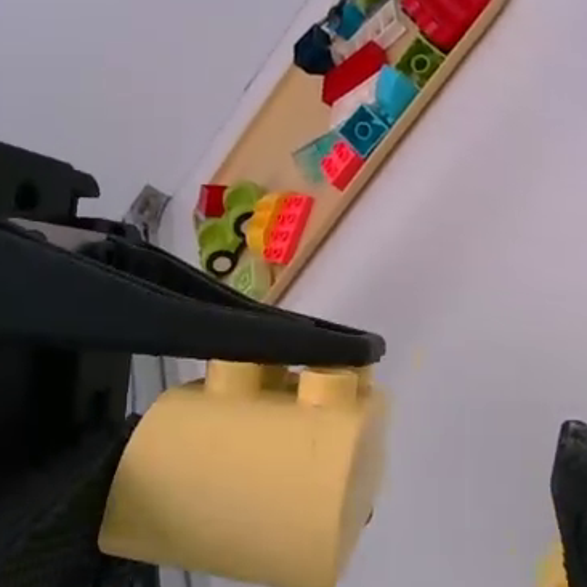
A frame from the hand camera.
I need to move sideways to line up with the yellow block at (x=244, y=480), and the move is 1.3 cm to the left.
